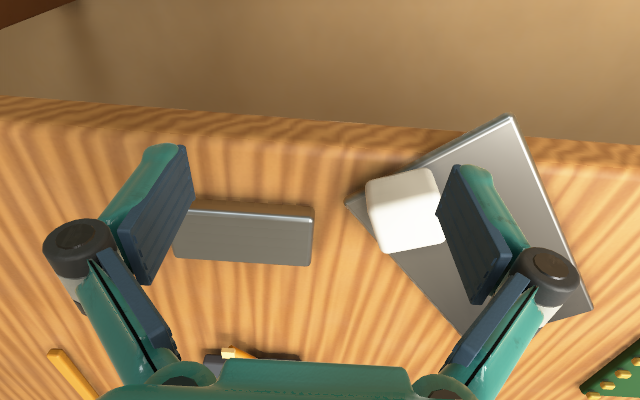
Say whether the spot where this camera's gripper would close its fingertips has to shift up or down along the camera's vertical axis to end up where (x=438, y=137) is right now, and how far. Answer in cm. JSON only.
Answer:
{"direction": "up", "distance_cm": 3.3}

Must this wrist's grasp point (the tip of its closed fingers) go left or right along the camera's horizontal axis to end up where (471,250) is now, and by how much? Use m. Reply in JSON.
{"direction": "right", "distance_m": 0.048}

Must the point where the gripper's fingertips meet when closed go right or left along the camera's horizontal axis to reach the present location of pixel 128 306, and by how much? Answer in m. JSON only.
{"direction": "left", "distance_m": 0.041}

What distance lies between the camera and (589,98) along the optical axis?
97.4 centimetres

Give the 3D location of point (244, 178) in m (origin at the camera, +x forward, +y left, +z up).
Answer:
(0.228, 0.048, 0.014)

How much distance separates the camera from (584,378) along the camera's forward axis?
15.51 inches

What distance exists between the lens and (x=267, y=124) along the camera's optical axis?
227 millimetres

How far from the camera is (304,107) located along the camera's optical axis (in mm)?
1011

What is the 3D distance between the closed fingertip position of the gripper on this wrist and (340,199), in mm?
102

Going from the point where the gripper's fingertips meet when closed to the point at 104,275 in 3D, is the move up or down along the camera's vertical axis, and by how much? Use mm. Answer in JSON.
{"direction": "down", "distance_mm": 25}

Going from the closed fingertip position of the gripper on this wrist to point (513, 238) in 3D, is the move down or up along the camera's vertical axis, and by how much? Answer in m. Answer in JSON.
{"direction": "down", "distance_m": 0.019}

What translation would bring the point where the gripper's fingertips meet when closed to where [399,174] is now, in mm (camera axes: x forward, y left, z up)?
(71, -47, 7)

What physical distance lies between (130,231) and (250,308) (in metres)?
0.245

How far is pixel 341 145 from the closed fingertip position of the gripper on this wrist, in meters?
0.085

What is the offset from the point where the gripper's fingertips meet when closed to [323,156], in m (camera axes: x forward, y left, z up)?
(0.080, -0.003, 0.019)

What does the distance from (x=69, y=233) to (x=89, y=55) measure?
1072 mm

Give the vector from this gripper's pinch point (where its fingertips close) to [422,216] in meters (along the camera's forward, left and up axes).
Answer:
(0.058, -0.056, -0.017)

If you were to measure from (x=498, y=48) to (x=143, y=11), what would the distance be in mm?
879

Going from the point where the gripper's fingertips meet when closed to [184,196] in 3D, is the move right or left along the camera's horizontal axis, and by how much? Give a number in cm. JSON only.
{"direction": "left", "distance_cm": 4.8}

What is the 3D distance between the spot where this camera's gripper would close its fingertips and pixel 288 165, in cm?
8.7
